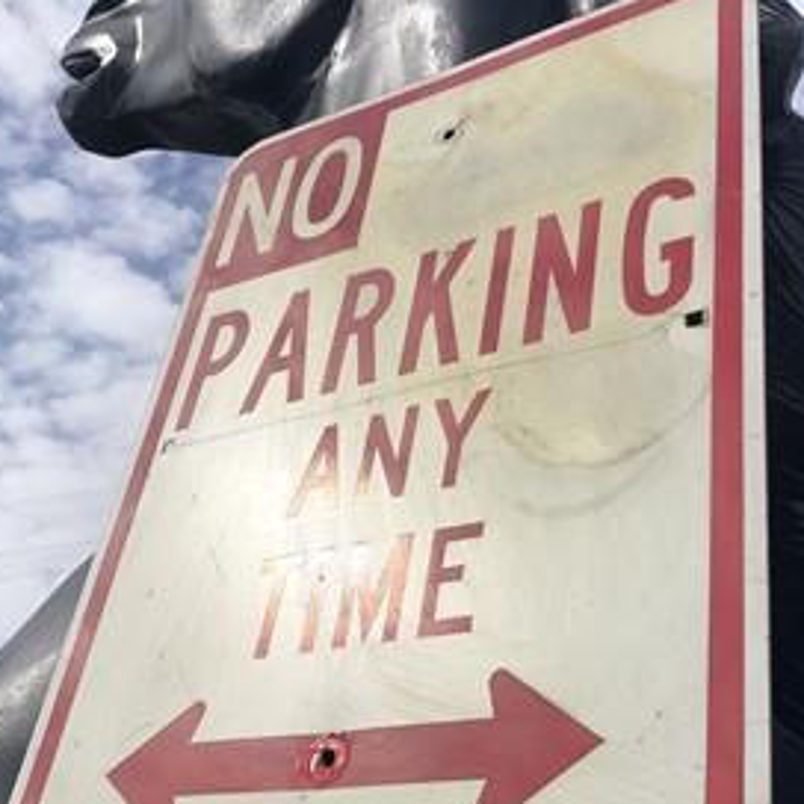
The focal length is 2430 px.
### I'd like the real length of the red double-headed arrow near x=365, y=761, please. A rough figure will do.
The span of the red double-headed arrow near x=365, y=761 along its longest direction is 21 cm.

